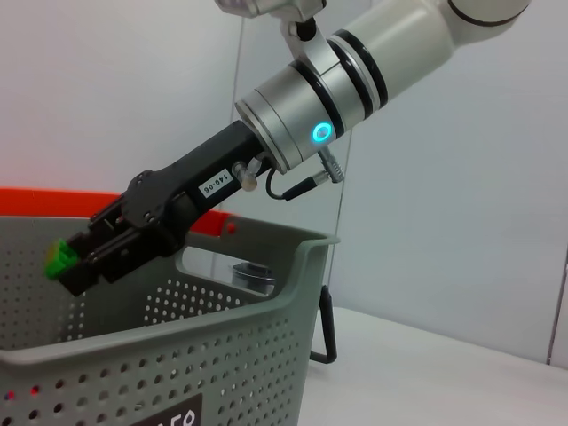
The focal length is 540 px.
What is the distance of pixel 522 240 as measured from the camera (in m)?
0.841

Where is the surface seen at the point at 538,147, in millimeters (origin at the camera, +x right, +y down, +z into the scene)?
(393, -104, 827)

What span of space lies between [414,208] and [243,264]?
15.80 inches

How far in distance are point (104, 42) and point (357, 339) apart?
0.536m

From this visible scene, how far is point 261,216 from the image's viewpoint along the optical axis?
773 mm

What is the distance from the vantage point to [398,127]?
3.086 ft

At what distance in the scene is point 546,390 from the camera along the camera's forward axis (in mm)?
700

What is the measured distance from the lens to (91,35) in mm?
492

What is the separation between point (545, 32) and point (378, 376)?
57.0 centimetres

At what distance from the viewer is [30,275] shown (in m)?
0.463

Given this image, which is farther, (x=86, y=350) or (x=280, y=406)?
(x=280, y=406)

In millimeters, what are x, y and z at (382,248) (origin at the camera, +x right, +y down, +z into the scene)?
(184, 58, 960)

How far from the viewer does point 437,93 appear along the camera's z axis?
90.3cm

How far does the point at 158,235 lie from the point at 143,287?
0.606ft

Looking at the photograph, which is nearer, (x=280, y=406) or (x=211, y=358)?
(x=211, y=358)

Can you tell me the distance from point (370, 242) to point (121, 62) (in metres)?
0.582

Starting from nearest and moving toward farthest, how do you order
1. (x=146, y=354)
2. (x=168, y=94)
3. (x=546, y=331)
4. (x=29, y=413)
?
(x=29, y=413)
(x=146, y=354)
(x=168, y=94)
(x=546, y=331)

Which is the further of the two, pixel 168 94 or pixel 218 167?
pixel 168 94

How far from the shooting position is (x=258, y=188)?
0.756 m

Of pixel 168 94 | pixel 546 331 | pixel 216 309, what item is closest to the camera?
pixel 216 309

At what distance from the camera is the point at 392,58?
35.4cm

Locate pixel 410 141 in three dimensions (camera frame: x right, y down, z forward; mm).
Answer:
(226, -129, 930)

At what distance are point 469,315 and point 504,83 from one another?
37.2 centimetres
